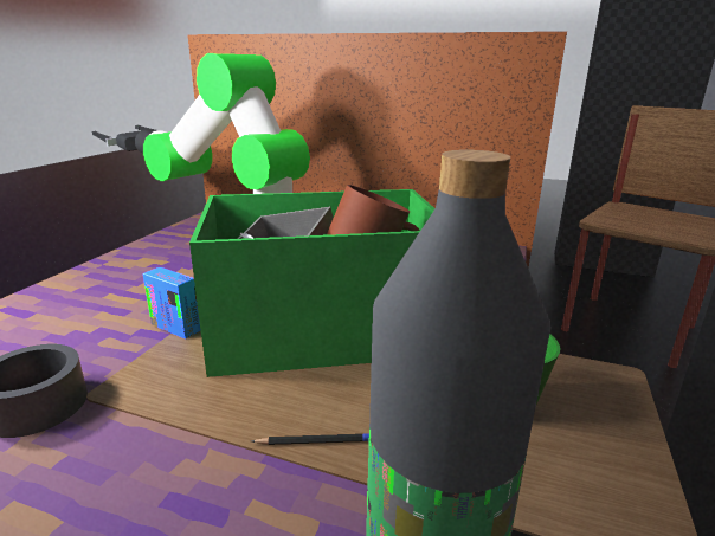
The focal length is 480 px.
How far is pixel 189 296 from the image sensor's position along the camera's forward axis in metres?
0.64

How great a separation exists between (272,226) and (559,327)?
164.8 cm

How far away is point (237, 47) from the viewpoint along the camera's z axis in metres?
1.06

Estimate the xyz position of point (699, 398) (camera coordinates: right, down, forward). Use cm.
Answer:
(66.0, 25.1, 93.7)

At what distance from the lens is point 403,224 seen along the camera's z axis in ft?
1.94

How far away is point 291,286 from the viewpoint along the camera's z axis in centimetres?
54.5

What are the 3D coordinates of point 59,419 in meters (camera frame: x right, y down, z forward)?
(-0.309, 0.157, 0.498)

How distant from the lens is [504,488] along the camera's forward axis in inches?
9.62

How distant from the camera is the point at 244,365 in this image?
574mm

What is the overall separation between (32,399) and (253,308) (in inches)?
9.09

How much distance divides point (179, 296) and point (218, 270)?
13.3cm

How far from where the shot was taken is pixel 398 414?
235 millimetres

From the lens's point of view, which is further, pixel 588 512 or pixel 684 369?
pixel 684 369

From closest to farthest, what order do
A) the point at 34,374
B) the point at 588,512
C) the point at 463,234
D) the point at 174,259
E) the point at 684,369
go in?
the point at 463,234 → the point at 588,512 → the point at 34,374 → the point at 174,259 → the point at 684,369

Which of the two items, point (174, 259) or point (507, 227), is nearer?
point (507, 227)

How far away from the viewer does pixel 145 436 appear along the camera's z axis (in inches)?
19.07

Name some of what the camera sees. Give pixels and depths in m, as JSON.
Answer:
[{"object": "box", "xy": [172, 302], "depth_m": 0.635}, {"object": "bottle", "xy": [455, 372], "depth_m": 0.210}, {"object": "pencil", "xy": [314, 439], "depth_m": 0.472}]

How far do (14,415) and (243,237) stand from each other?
0.30 metres
